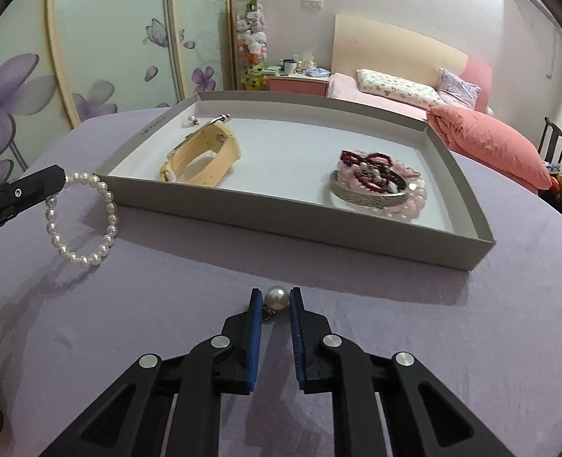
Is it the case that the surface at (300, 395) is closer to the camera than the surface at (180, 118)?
yes
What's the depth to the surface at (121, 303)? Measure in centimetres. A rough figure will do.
12 cm
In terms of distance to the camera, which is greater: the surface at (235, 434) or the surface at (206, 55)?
the surface at (206, 55)
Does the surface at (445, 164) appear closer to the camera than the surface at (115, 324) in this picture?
no
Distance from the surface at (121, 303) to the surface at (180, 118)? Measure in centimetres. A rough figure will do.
25 cm
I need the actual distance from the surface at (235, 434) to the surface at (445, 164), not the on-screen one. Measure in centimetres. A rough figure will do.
29 cm
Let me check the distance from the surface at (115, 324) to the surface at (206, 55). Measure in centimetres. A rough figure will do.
189 cm
